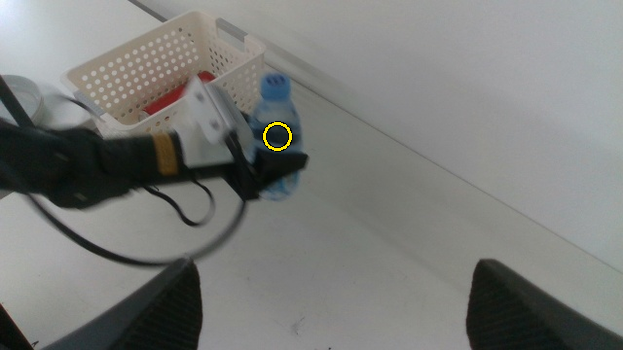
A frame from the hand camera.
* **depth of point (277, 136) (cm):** 45
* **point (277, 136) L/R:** left
